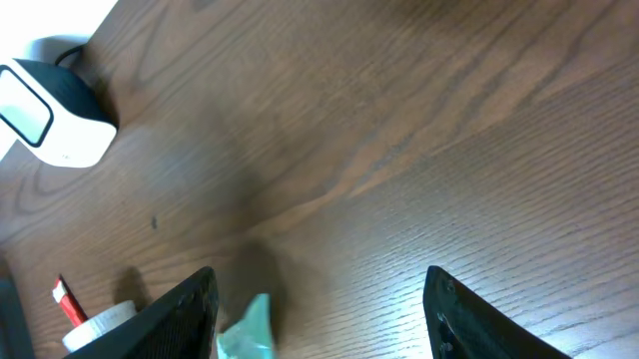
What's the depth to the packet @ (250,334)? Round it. roughly 33 cm
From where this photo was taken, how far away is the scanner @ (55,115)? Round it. roughly 37 cm
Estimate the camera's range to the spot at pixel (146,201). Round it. roughly 41 cm
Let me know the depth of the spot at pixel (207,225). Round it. roughly 36 cm
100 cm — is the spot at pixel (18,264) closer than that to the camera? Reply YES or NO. YES
